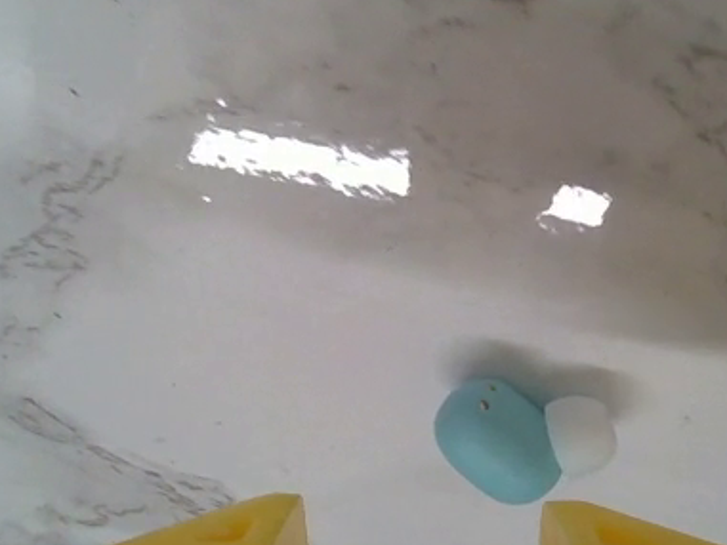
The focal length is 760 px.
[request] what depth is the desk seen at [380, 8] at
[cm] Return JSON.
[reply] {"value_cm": 9.5}
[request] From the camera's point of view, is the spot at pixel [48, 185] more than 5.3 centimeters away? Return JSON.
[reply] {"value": true}
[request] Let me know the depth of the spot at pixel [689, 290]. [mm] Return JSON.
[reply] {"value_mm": 102}
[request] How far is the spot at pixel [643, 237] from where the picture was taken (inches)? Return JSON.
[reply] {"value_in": 3.9}
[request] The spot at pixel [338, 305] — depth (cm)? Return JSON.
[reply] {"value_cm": 12.4}
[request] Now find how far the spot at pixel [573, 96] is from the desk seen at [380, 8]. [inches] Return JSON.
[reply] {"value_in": 1.1}
